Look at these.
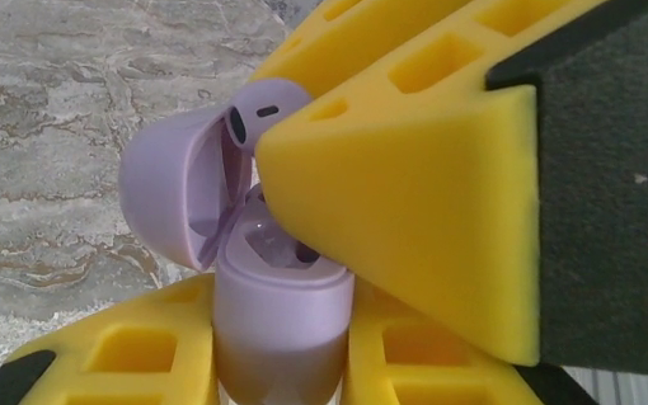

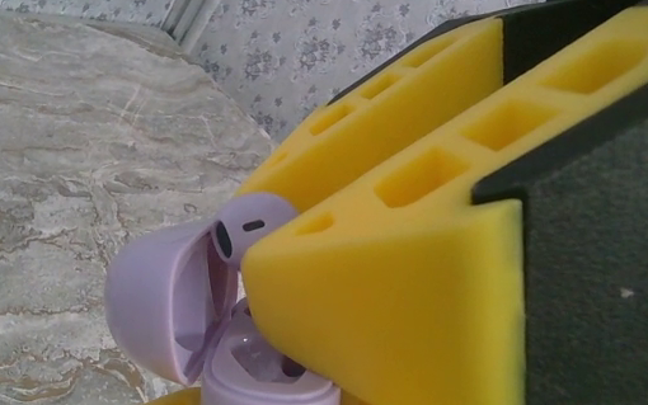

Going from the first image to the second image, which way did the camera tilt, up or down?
up
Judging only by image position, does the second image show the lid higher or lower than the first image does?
lower
